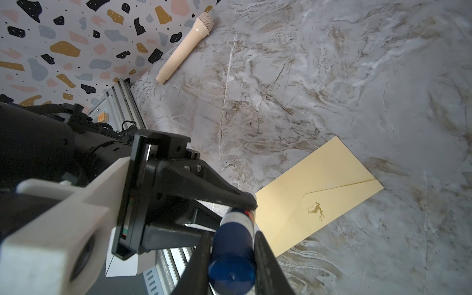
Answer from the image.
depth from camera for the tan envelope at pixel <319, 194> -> I'd estimate 0.307 metres.
